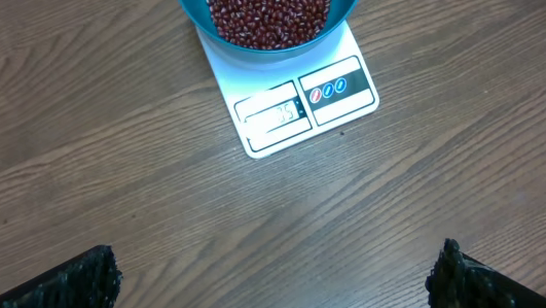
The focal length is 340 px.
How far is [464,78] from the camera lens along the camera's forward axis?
0.37 m

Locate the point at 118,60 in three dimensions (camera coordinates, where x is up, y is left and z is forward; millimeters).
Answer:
(106, 175, 380)

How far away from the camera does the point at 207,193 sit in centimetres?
36.2

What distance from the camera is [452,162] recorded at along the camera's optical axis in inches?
14.13

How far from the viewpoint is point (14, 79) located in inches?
14.99

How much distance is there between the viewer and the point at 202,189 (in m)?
0.36

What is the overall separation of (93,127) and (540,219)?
1.633ft

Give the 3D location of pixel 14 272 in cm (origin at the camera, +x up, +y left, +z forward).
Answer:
(-12.5, 27.2, 35.8)

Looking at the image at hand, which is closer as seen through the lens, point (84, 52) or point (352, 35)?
point (352, 35)

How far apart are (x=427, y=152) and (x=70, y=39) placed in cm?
42.3

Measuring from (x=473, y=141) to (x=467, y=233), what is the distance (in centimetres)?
10.0

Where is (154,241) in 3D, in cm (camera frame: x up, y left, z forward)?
(-9.2, 12.5, 35.8)

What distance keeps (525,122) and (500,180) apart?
0.07 meters

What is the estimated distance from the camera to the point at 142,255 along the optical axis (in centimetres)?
35.7

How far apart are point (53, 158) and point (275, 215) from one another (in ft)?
0.82

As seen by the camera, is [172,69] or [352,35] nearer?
[352,35]

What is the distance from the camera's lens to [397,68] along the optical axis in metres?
0.37

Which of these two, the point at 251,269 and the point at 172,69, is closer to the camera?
the point at 251,269

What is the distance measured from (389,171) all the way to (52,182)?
0.36m

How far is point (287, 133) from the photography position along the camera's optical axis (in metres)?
0.35

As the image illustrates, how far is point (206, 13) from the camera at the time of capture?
325mm
